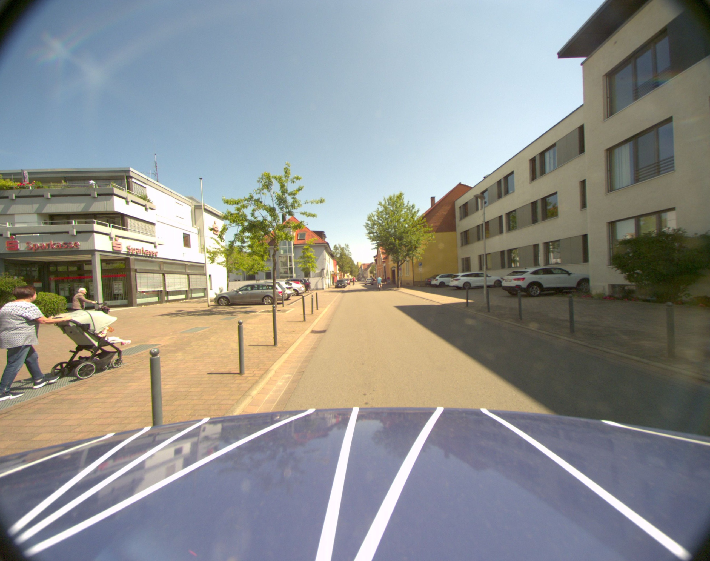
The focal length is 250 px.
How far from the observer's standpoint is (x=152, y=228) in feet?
62.1

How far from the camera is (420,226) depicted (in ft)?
96.4

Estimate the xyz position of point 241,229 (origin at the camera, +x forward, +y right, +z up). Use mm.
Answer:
(11611, -5355, 2518)

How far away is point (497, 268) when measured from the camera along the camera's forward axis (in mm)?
24234

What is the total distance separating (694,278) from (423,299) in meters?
10.9

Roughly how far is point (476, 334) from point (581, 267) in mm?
13790

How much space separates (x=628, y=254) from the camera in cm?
872

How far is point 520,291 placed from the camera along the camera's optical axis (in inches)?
519

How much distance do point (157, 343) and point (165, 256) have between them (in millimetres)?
15936

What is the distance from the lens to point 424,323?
8.56 m

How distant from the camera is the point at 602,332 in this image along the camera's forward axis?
20.6 ft

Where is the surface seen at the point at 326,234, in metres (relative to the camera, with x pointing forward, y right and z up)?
(45.76, -5.57, 8.92)

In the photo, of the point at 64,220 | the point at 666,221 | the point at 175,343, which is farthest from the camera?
the point at 64,220

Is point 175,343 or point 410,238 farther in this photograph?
point 410,238

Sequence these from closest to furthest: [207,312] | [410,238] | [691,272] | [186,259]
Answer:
[691,272], [207,312], [186,259], [410,238]

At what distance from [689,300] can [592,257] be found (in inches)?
171

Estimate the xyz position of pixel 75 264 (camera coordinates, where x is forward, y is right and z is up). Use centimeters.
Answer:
(1599, -1803, 121)

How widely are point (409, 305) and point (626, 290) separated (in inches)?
380

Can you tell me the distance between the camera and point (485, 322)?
337 inches

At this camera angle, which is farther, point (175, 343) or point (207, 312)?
point (207, 312)

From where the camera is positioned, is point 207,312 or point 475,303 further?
point 207,312

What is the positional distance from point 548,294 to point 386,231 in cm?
1909

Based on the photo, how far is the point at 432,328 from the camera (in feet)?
25.7
